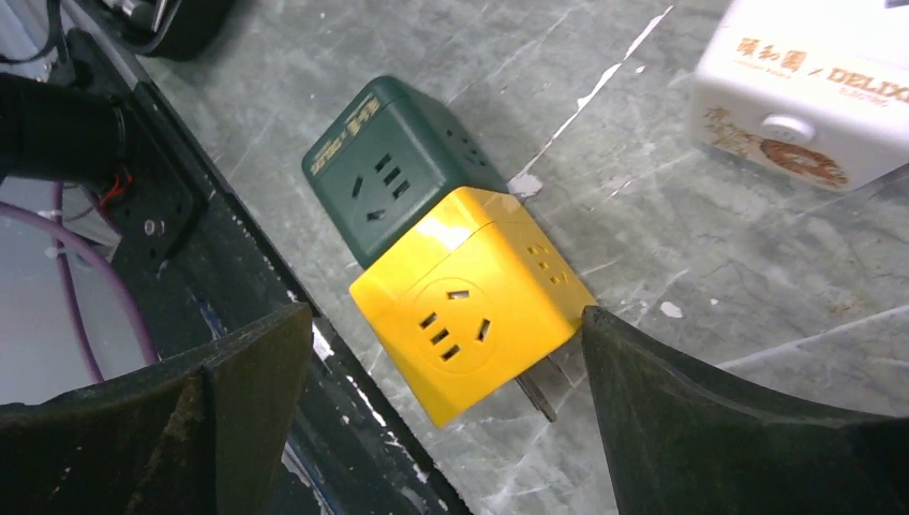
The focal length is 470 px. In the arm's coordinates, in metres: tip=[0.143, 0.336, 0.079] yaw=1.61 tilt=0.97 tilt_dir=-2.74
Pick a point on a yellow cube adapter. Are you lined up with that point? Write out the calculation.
Yellow cube adapter: pixel (472, 297)
Going straight down, the gripper lands at: (451, 312)
Error right in the image ~ 0.007 m
Error up in the image ~ 0.005 m
Image right, in the arm's axes = (cos(yaw), sin(yaw)) = (cos(1.61), sin(1.61)) = (-0.039, 0.999)
Image up, in the arm's axes = (-sin(yaw), cos(yaw)) = (-0.999, -0.039)
Move = error right * image right + error up * image up = 0.007 * (-0.039, 0.999) + 0.005 * (-0.999, -0.039) = (-0.005, 0.007) m
Goal = tip + move = (0.143, 0.336) + (-0.005, 0.007) = (0.138, 0.343) m
Length of the move = sqrt((-0.005)**2 + 0.007**2) = 0.009 m
Lined up (within 0.02 m)? 0.009 < 0.02, so yes
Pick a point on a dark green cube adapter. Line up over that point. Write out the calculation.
Dark green cube adapter: pixel (396, 152)
Going straight down, the gripper lands at: (451, 312)
Error right in the image ~ -0.024 m
Error up in the image ~ 0.055 m
Image right, in the arm's axes = (cos(yaw), sin(yaw)) = (cos(1.61), sin(1.61)) = (-0.039, 0.999)
Image up, in the arm's axes = (-sin(yaw), cos(yaw)) = (-0.999, -0.039)
Move = error right * image right + error up * image up = -0.024 * (-0.039, 0.999) + 0.055 * (-0.999, -0.039) = (-0.054, -0.026) m
Goal = tip + move = (0.143, 0.336) + (-0.054, -0.026) = (0.089, 0.310) m
Length of the move = sqrt((-0.054)**2 + (-0.026)**2) = 0.060 m
Lined up before moving (within 0.02 m)? 0.060 >= 0.02, so no
